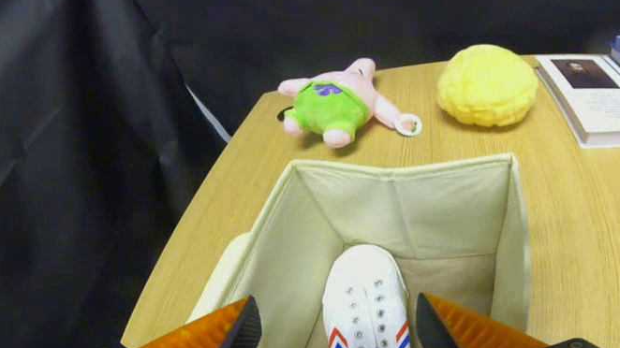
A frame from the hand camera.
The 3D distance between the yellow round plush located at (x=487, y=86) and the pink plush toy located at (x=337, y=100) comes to 0.228 m.
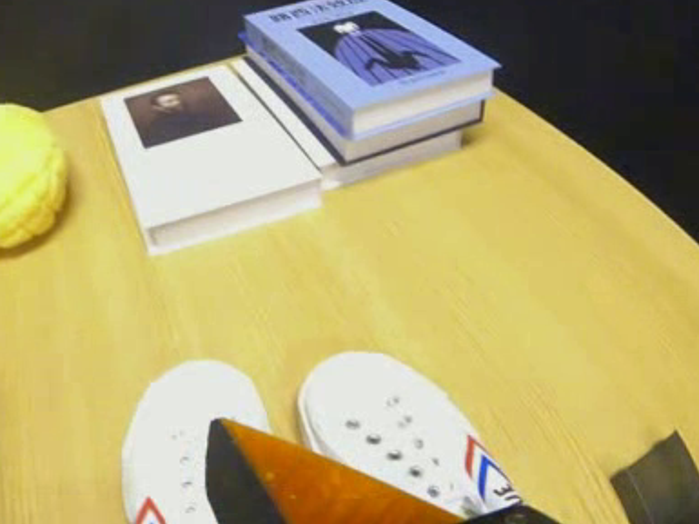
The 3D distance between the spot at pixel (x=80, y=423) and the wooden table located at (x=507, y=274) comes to 0.332 m.
